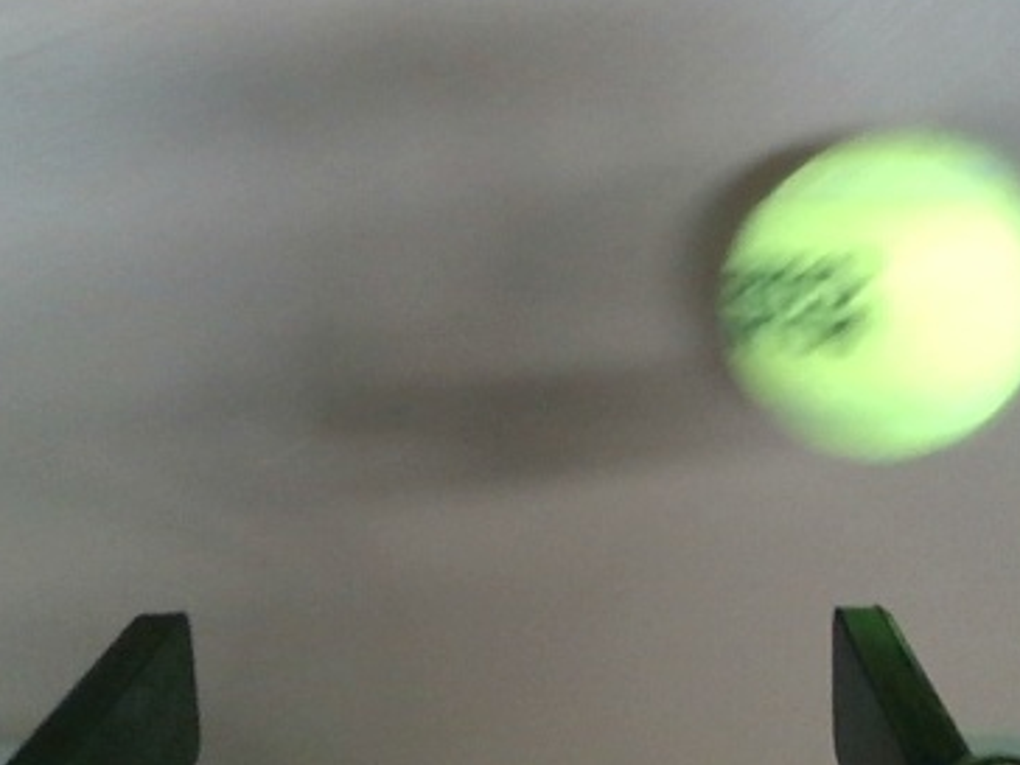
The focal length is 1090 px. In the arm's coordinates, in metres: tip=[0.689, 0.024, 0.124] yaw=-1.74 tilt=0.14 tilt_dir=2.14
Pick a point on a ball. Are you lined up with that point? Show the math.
Ball: pixel (895, 281)
Going straight down, the gripper lands at: (590, 361)
Offset right in the picture: about 0.067 m
Offset up in the picture: about 0.038 m
Picture right, in the arm's axes = (cos(yaw), sin(yaw)) = (cos(-1.74), sin(-1.74)) = (-0.168, -0.986)
Picture up, in the arm's axes = (-sin(yaw), cos(yaw)) = (0.986, -0.168)
Move = offset right * picture right + offset up * picture up = 0.067 * (-0.168, -0.986) + 0.038 * (0.986, -0.168) = (0.026, -0.072) m
Target = tip + move = (0.689, 0.024) + (0.026, -0.072) = (0.715, -0.048) m
Length of the move = sqrt(0.026^2 + (-0.072)^2) = 0.077 m
Lined up (within 0.02 m)? 0.077 >= 0.02, so no
